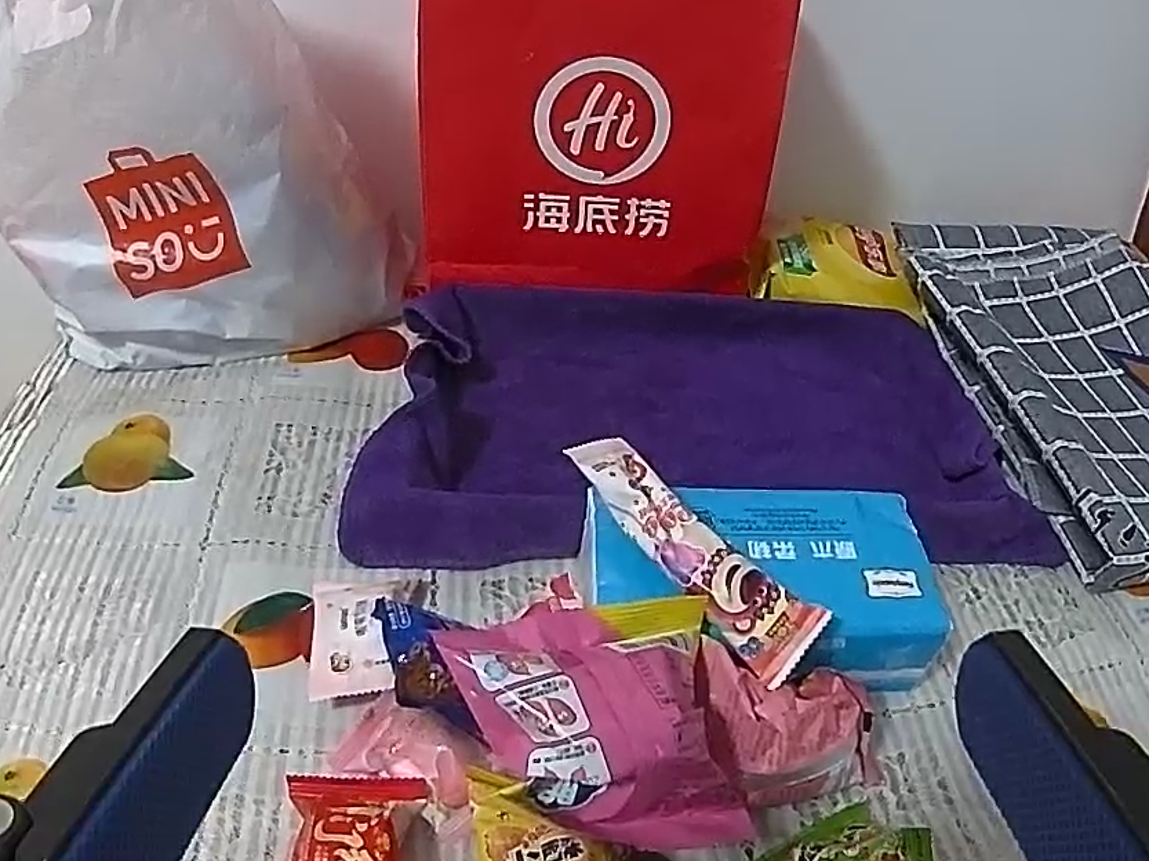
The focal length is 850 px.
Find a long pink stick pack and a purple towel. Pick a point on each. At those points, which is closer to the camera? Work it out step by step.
Long pink stick pack: at (704, 562), depth ~ 32.4 cm
Purple towel: at (690, 403), depth ~ 53.3 cm
Compare the depths: 32.4 < 53.3
Closer to the camera: long pink stick pack
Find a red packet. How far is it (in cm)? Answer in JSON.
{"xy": [344, 858], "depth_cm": 25.9}
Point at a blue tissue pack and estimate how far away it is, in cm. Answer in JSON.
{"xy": [800, 582], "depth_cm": 34.5}
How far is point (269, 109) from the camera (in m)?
0.432
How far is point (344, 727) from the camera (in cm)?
33.2
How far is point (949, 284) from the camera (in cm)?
56.5
